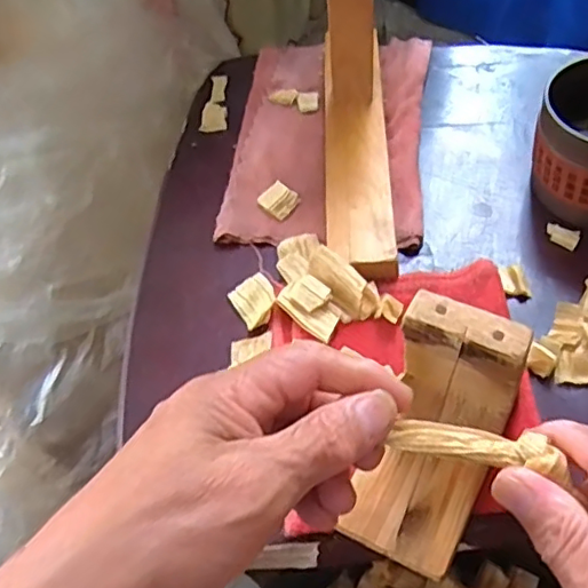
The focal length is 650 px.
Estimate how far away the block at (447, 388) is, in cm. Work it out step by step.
Edge pixels: (475, 308), (393, 562)
Physical size: about 12.9 cm
Size in the image = sqrt((475 - 393)^2 + (562 - 308)^2) = 267 px
Distance from the camera = focal length * physical size / size in the image = 650 * 12.9 / 267 = 31.4 cm
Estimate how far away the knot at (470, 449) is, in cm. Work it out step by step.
Edge pixels: (394, 426), (568, 466)
Physical size: about 7.1 cm
Size in the image = sqrt((568 - 394)^2 + (466 - 426)^2) = 179 px
Distance from the camera = focal length * physical size / size in the image = 650 * 7.1 / 179 = 25.8 cm
